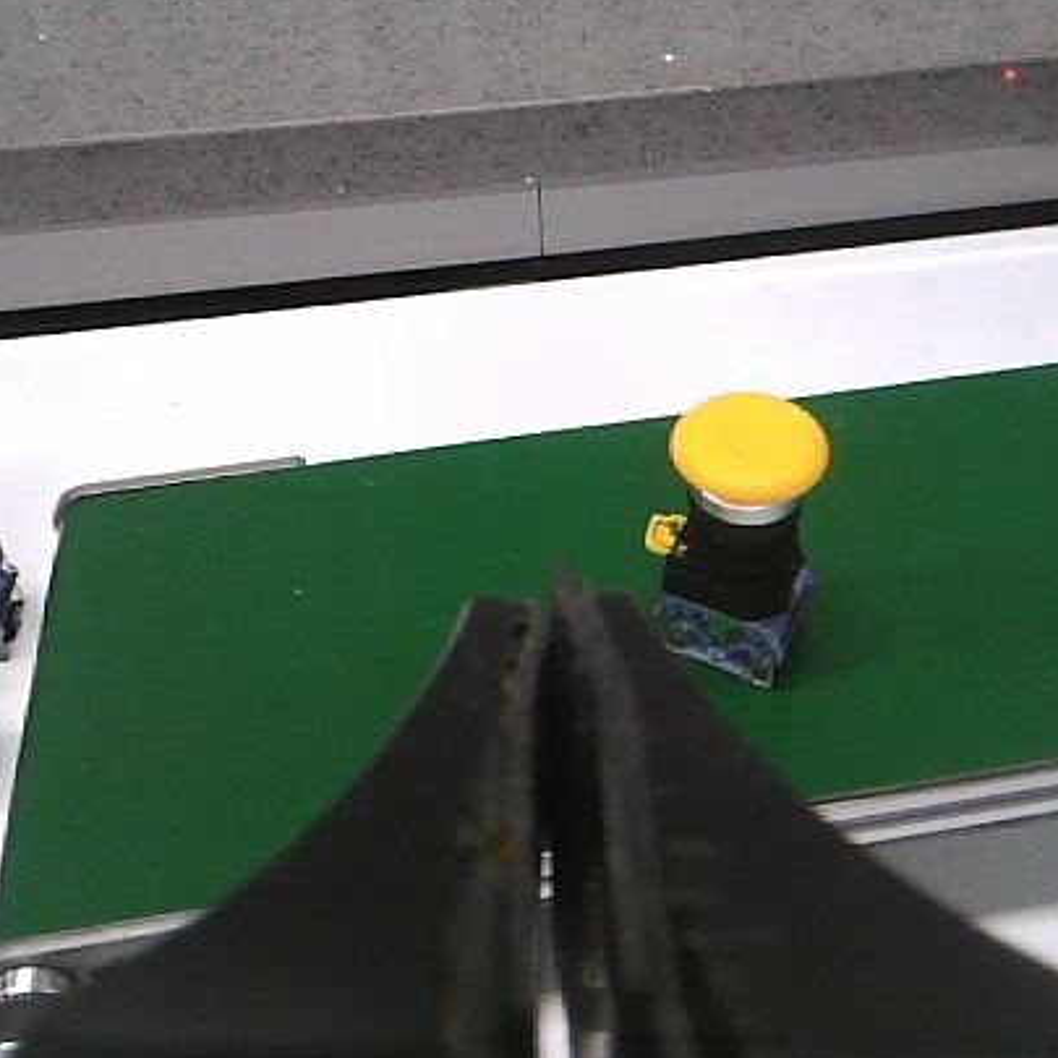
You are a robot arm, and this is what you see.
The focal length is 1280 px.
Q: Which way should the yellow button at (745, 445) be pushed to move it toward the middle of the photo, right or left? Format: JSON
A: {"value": "left"}
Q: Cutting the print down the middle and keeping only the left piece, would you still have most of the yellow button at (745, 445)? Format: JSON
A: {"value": "no"}
